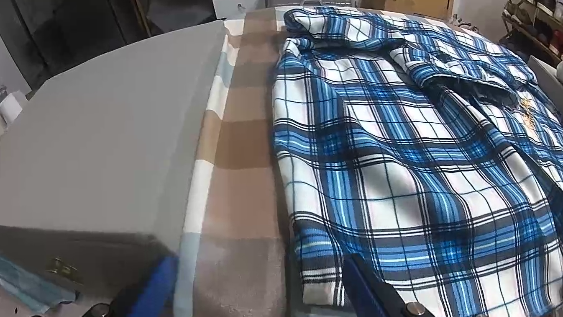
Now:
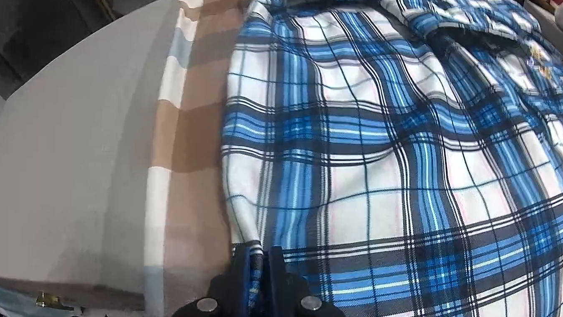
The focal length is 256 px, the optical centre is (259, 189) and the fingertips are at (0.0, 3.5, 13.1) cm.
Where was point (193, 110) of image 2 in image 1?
[236, 122]
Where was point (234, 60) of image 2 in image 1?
[278, 88]
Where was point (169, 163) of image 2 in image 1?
[213, 159]
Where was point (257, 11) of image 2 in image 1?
[290, 49]
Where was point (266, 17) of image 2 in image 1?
[297, 54]
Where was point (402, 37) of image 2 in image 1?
[404, 84]
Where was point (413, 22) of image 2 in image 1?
[413, 72]
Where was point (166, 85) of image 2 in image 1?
[213, 99]
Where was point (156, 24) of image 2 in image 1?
[208, 46]
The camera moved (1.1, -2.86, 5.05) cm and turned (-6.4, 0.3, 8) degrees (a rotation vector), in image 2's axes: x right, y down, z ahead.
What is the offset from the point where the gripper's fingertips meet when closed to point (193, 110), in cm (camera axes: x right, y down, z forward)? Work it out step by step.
Same point in image 1: (236, 122)
Lens distortion: too large to triangulate
Depth ~ 17.5 cm
Right of the camera ~ -4.8 cm
Down from the camera ~ -5.7 cm
Offset = (right, down, depth) - fingertips = (-4.8, -5.7, 17.5) - (0.0, 3.5, 13.1) = (-4.8, -9.2, 4.4) cm
Between the fingers? no
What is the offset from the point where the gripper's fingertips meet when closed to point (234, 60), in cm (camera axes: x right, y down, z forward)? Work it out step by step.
Same point in image 1: (278, 88)
Lens distortion: too large to triangulate
Depth ~ 17.7 cm
Right of the camera ~ -1.8 cm
Down from the camera ~ -9.8 cm
Offset = (right, down, depth) - fingertips = (-1.8, -9.8, 17.7) - (0.0, 3.5, 13.1) = (-1.8, -13.3, 4.6) cm
Between the fingers? no
